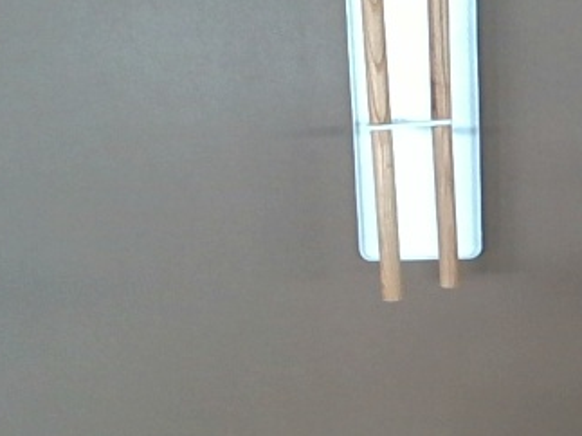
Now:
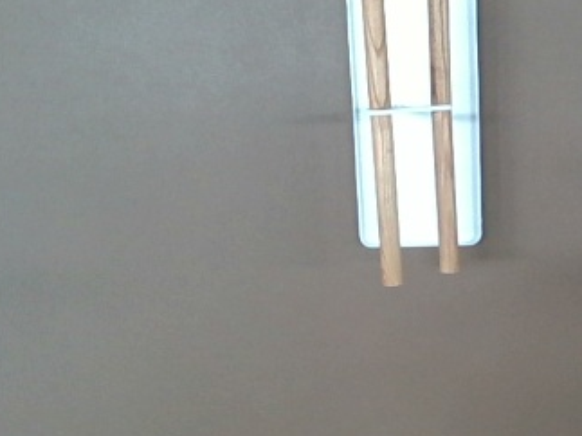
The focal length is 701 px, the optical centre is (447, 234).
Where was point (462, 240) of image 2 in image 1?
[462, 254]
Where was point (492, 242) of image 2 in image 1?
[492, 255]
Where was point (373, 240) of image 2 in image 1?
[373, 254]
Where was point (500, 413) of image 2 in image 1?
[500, 427]
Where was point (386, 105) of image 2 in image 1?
[386, 120]
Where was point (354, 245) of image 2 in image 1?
[353, 259]
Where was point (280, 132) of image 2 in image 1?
[280, 145]
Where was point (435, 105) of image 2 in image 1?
[435, 119]
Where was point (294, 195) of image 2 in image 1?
[294, 208]
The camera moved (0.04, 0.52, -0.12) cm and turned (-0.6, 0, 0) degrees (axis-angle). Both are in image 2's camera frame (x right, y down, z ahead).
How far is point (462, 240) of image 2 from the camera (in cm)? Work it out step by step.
Match in image 1: (462, 254)
Lens distortion: small
With the camera's turn undone = (462, 254) rotated by (0.6, 0, 0) degrees = (462, 247)
Shift in y = 247 - 240 = 7 px, too small to triangulate
Estimated depth ~ 60.2 cm
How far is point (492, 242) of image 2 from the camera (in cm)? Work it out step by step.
Match in image 1: (492, 255)
Lens distortion: small
With the camera's turn undone = (492, 255) rotated by (0.6, 0, 0) degrees = (492, 248)
Shift in y = 248 - 242 = 6 px, too small to triangulate
Estimated depth ~ 61.5 cm
